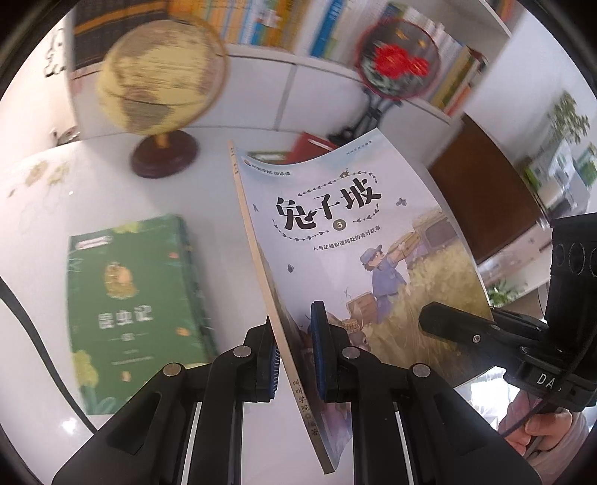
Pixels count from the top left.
How far is the globe at pixel (161, 75) from where the picture was taken? Answer in a sentence.
=> Measured from the camera, the globe at pixel (161, 75) is 172mm away.
Give me the depth of the white table at pixel (215, 194). Answer in a sentence.
=> The white table at pixel (215, 194) has a depth from the camera of 350mm.
What is the range offset of the point at (354, 91) behind the red fan ornament at pixel (396, 63)? Answer in a sentence.
=> With the red fan ornament at pixel (396, 63) set to zero depth, the point at (354, 91) sits at 81mm.
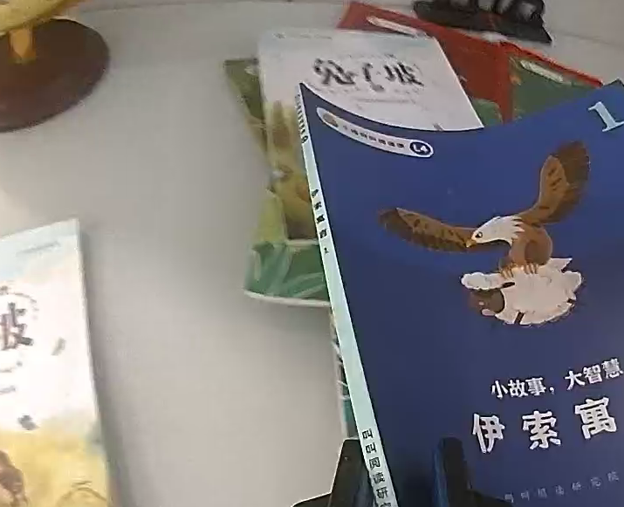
How far is the counter at pixel (197, 189) from where the picture was taken? Answer in a sentence.
=> Measured from the camera, the counter at pixel (197, 189) is 348mm away.
Give me the depth of the blue book at pixel (546, 346). Answer in a sentence.
=> The blue book at pixel (546, 346) has a depth from the camera of 161mm.
What is the range offset of the point at (38, 274) behind the point at (606, 446)? Answer in a sentence.
=> With the point at (606, 446) set to zero depth, the point at (38, 274) sits at 159mm.
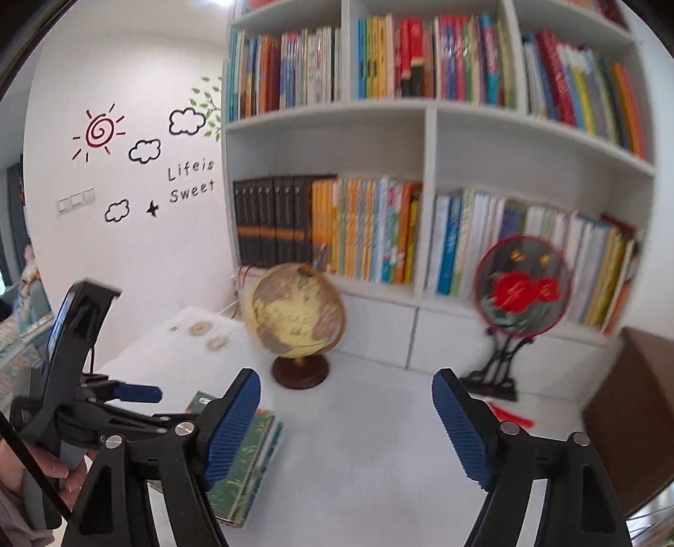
How far is the shelf at pixel (429, 107) from where the picture was taken? Answer in a sentence.
=> Measured from the camera, the shelf at pixel (429, 107) is 390mm away.
Give me the depth of the point at (474, 448). Answer in a sentence.
=> The point at (474, 448) has a depth from the camera of 70mm.
